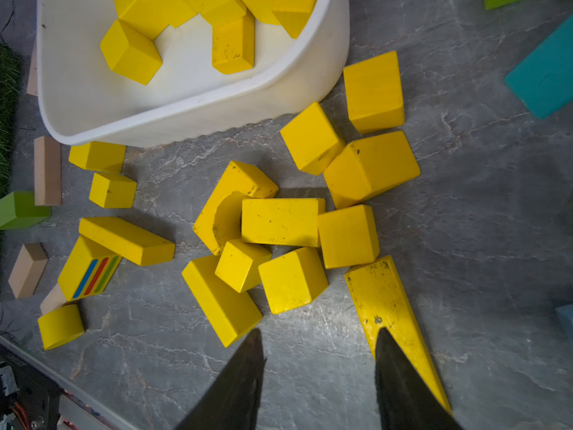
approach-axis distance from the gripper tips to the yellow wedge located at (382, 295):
0.04 m
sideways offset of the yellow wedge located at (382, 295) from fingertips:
right 0.04 m
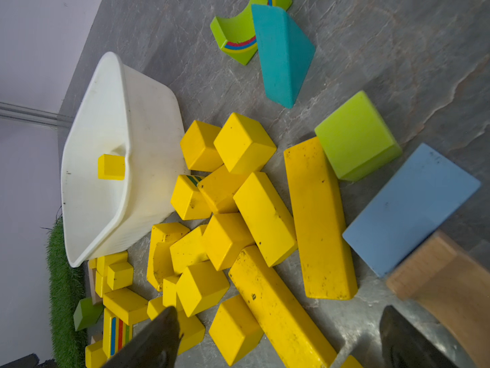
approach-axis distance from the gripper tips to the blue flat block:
0.03 m
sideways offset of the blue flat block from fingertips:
right 0.06 m
